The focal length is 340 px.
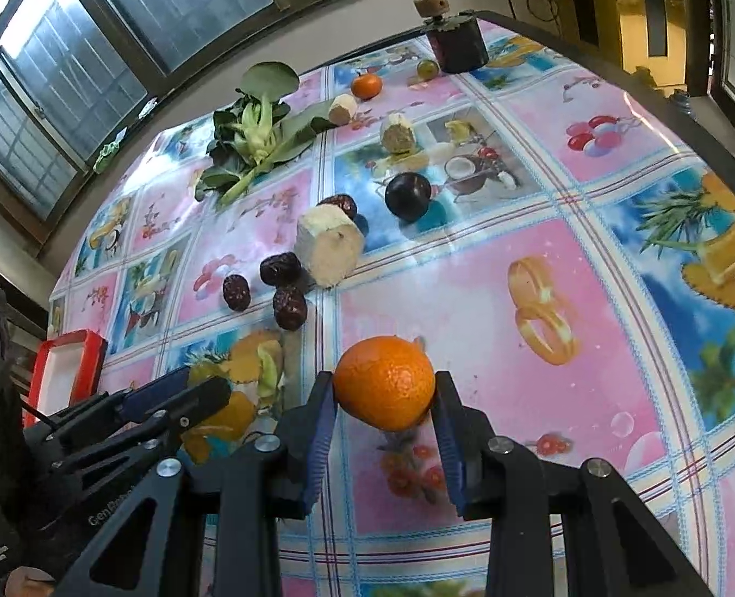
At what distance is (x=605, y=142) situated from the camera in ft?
0.472

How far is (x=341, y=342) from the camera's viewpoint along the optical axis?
0.506ft

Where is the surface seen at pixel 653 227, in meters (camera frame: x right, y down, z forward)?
(0.133, -0.034, 0.111)

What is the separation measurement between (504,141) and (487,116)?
0.121 ft

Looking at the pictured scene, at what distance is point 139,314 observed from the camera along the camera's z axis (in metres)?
0.262

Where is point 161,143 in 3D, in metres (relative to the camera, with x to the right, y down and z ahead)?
(-0.337, -0.249, 0.424)

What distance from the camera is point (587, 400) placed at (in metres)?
0.096

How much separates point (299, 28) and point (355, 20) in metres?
0.181

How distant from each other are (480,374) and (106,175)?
63.03 inches

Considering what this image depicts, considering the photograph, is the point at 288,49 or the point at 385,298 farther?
the point at 288,49

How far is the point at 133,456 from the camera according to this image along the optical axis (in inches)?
3.66

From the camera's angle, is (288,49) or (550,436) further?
(288,49)

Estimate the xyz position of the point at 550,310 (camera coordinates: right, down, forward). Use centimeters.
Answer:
(7.3, 0.5, 11.9)

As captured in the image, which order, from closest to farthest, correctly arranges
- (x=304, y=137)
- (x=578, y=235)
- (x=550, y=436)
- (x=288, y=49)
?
(x=550, y=436), (x=578, y=235), (x=304, y=137), (x=288, y=49)

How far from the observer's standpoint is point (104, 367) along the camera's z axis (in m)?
0.252

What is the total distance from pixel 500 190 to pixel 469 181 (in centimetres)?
2.0

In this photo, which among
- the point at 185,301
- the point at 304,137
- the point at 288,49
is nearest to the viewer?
the point at 185,301

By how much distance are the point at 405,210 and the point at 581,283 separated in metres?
0.093

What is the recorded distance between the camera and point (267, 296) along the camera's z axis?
19.4 centimetres

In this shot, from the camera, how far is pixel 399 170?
0.205 meters

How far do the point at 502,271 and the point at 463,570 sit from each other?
122mm

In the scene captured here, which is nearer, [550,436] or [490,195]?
[550,436]

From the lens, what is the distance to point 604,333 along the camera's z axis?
10.4 cm
